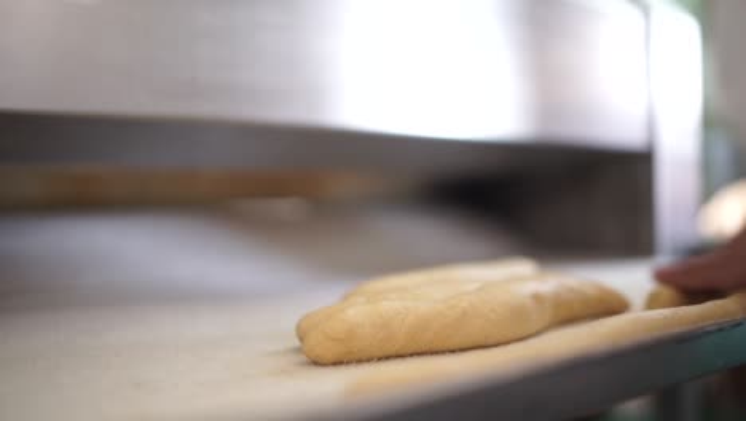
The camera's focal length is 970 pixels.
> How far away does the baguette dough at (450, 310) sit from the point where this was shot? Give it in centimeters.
73.7 cm
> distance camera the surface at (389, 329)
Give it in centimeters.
71.8 cm
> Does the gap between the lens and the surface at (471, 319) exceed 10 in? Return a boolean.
true
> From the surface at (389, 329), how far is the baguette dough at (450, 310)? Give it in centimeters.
5.2 cm
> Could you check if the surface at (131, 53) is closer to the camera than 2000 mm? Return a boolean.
true
